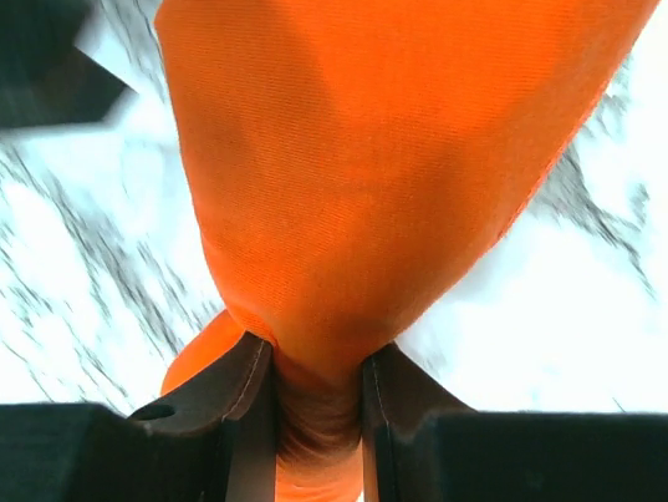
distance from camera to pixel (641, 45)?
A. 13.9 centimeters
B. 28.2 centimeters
A

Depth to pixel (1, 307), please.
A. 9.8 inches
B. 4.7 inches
A

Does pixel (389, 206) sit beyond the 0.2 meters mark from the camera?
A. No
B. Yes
A

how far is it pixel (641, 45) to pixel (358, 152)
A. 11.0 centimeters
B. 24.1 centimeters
A

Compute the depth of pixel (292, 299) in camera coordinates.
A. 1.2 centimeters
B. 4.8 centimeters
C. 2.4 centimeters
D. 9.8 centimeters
D

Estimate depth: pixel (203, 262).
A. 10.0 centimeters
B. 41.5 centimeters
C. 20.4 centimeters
C

